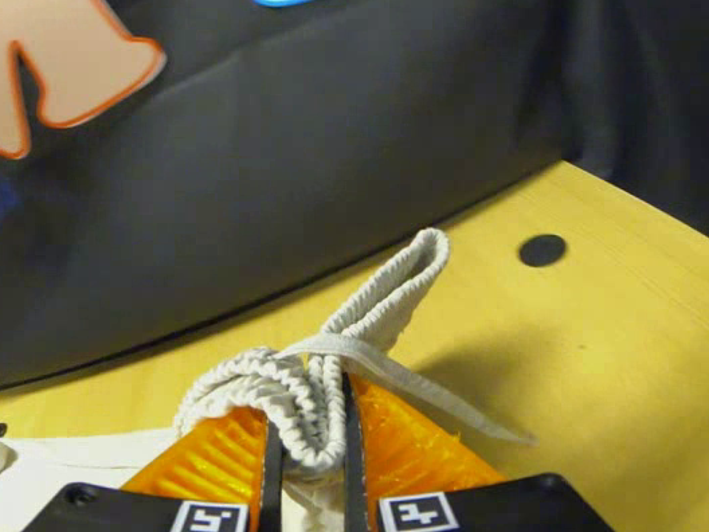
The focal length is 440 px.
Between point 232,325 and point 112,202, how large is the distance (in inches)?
8.78

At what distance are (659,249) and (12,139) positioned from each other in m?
0.65

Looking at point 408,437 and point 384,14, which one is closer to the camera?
point 408,437

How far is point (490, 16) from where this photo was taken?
364 mm

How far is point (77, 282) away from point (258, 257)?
8.64 inches

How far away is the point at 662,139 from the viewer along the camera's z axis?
431 millimetres

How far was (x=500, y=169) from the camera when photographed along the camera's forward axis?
0.48m

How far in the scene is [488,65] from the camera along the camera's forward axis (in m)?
0.40

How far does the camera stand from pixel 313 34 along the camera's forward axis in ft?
1.12

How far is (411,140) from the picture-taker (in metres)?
0.42

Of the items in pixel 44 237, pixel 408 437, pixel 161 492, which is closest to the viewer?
pixel 161 492

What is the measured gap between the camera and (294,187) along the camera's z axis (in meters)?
0.42

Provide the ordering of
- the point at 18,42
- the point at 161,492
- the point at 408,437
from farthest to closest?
the point at 18,42
the point at 408,437
the point at 161,492

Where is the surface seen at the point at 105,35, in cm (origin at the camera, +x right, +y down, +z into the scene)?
(-22.7, -23.4, 29.0)

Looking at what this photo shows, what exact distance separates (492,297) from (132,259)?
37.7cm

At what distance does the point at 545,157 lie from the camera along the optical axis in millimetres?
490

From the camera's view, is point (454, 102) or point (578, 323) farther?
point (454, 102)

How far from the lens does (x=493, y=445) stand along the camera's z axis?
283 millimetres

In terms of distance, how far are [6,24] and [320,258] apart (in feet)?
1.47

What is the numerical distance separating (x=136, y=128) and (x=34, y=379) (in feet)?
1.70

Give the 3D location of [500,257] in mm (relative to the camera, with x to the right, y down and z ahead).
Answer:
(156, -7, 440)

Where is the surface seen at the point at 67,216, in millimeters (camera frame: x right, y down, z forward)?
(-299, -48, 375)
